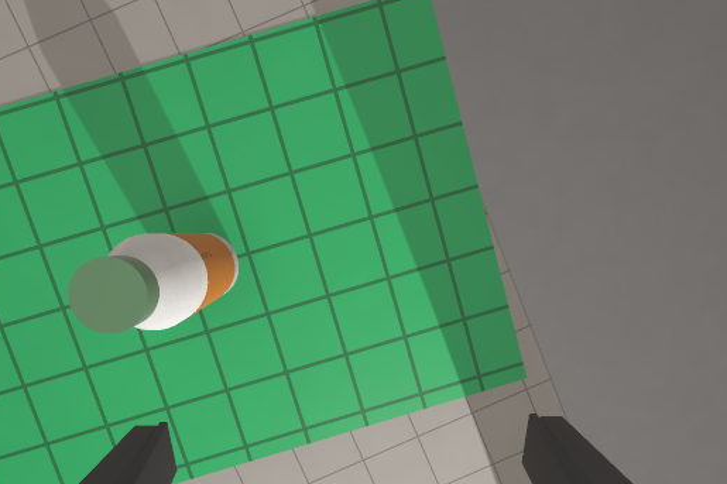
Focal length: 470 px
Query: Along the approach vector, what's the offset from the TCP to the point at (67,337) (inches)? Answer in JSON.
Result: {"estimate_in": 8.6}
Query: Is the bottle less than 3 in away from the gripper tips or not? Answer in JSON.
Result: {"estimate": false}
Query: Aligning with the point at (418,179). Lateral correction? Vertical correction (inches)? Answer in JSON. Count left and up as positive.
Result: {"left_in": -2.1, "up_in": 0.2}
